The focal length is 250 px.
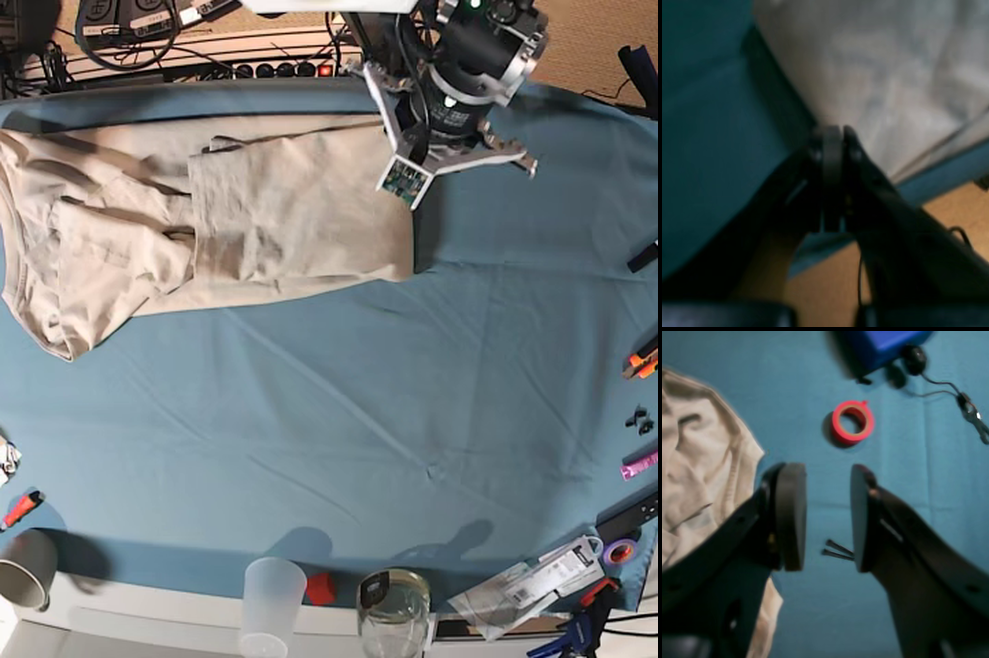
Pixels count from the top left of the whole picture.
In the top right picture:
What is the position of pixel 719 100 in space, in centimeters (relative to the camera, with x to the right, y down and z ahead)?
(-8.3, -5.0, 19.6)

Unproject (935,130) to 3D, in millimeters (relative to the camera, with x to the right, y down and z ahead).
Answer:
(75, -22, 165)

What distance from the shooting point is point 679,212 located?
0.683 feet

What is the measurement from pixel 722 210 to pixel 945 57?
19.8 cm

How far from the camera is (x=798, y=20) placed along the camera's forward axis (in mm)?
171

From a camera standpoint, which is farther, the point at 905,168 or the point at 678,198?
the point at 678,198

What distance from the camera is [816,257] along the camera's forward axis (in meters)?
0.20

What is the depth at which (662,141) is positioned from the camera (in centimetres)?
20.6

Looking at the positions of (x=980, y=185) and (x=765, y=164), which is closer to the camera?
(x=765, y=164)

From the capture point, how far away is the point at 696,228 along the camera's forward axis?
0.678ft

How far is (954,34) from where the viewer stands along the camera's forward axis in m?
0.15

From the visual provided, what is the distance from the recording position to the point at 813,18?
6.64 inches

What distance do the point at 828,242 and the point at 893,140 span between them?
0.09 meters

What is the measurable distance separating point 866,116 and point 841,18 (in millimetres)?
67

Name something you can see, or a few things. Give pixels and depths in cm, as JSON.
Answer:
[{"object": "T-shirt", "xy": [923, 68], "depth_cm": 15.9}]

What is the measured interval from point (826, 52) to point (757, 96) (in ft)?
0.20

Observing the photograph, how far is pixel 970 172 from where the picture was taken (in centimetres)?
18.1

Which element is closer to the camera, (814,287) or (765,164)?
(765,164)
